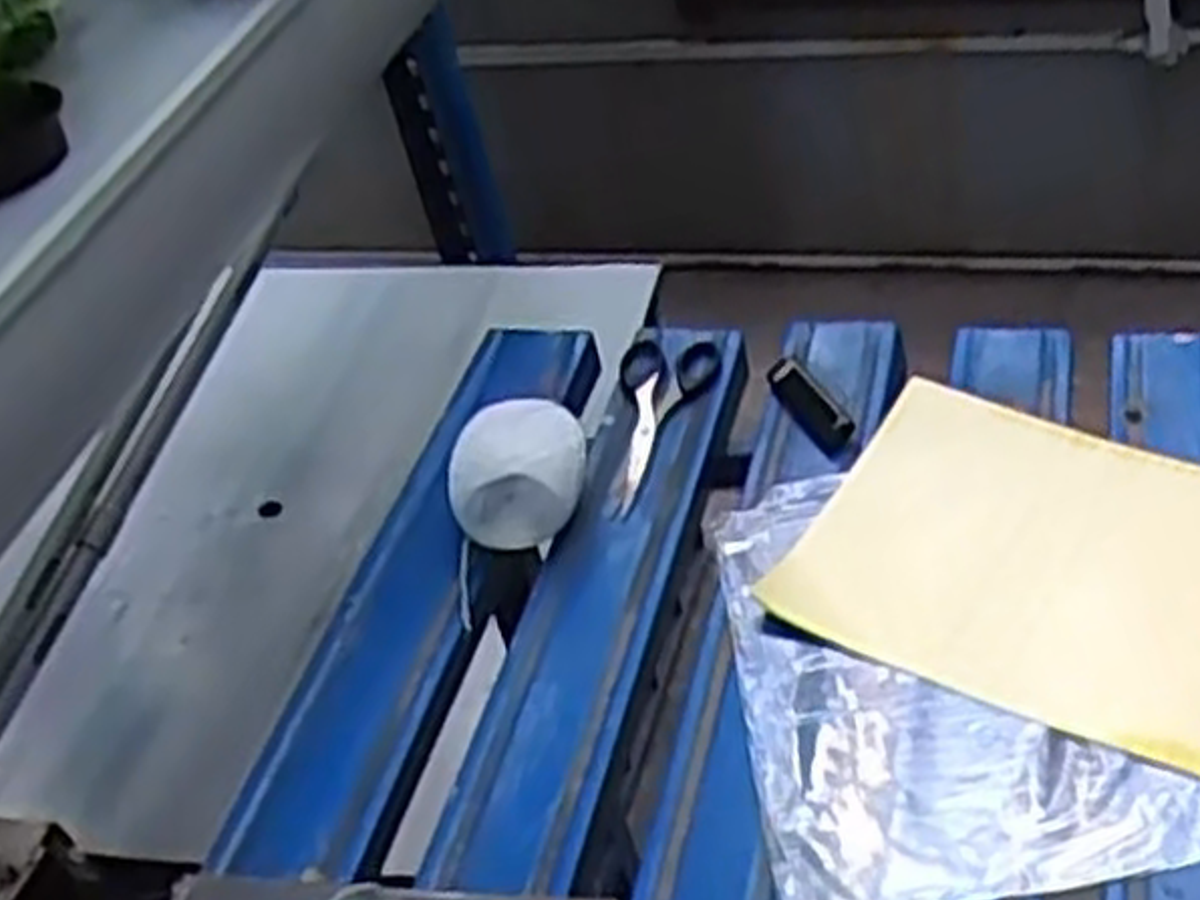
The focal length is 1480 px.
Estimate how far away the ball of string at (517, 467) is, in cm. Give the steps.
Edges: (514, 398), (514, 553)
Physical size parallel to the image plane: about 8.8 cm
Size in the image = 553 - 398 = 155 px
Distance = focal length * physical size / size in the image = 1480 * 8.8 / 155 = 84.0 cm
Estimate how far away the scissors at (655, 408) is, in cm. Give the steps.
Edges: (720, 352), (615, 514)
Physical size parallel to the image plane: about 11.8 cm
Size in the image = sqrt((720 - 615)^2 + (514 - 352)^2) = 193 px
Distance = focal length * physical size / size in the image = 1480 * 11.8 / 193 = 90.5 cm
